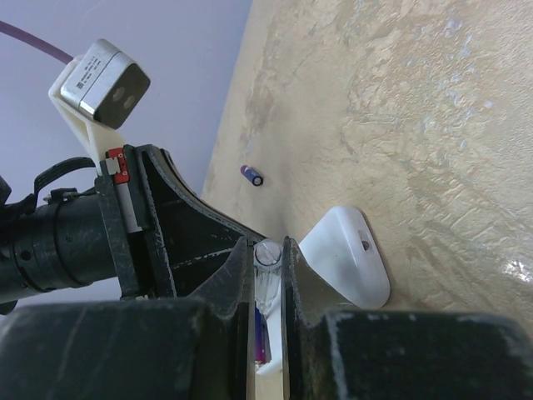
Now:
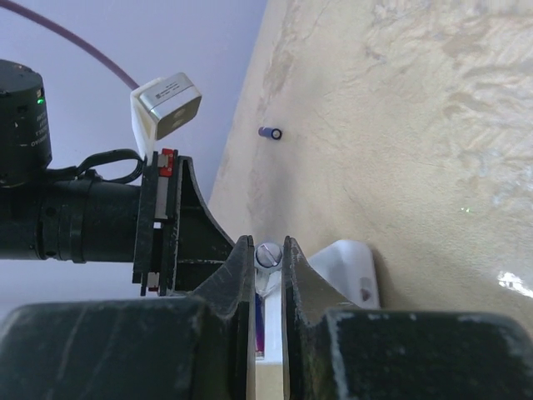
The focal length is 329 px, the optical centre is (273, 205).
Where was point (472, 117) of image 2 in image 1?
[428, 267]
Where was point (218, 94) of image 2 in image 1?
[201, 107]
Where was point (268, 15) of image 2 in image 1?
[249, 32]
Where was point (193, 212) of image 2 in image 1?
moved
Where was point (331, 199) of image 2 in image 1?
hidden
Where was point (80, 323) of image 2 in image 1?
on the gripper
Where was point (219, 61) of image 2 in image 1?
[201, 74]
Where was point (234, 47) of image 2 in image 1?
[216, 59]
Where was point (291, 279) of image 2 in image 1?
on the gripper
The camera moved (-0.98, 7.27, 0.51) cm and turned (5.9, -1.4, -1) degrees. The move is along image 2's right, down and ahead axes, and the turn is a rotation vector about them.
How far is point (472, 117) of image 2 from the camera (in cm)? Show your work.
In image 1: (428, 267)
Lens distortion: small
Without the rotation = (428, 267) rotated by (-5.9, 1.4, 1) degrees = (441, 307)
Disparity in y = 307 - 117 = 190 px
Pixels from centre = 307 - 205 = 102 px
Depth = (focal length * move down - pixels from centre * move ahead) / disparity = (329 * 7.27 - 102 * 0.51) / 190 = (2391.83 - 52.02) / 190 = 2339.81 / 190 = 12.3 cm
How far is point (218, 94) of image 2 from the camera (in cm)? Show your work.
In image 1: (201, 107)
Lens distortion: small
Without the rotation = (201, 107) rotated by (-5.9, 1.4, 1) degrees = (212, 142)
Disparity in y = 142 - 94 = 48 px
Pixels from centre = 142 - 205 = -63 px
Depth = (focal length * move down - pixels from centre * move ahead) / disparity = (329 * 7.27 - (-63) * 0.51) / 48 = (2391.83 - (-32.13)) / 48 = 2423.96 / 48 = 50.5 cm
